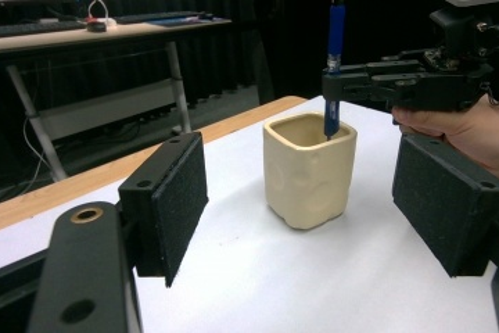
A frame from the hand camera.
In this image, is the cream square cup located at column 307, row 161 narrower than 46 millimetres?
no
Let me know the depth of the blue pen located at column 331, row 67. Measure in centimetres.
It's 27.3 centimetres away.
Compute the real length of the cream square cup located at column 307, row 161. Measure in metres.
Around 0.133 metres, longest side.
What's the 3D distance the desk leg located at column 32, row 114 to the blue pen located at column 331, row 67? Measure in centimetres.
approx 156.6 centimetres
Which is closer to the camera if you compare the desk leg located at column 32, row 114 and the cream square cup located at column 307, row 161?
The cream square cup, it seems.
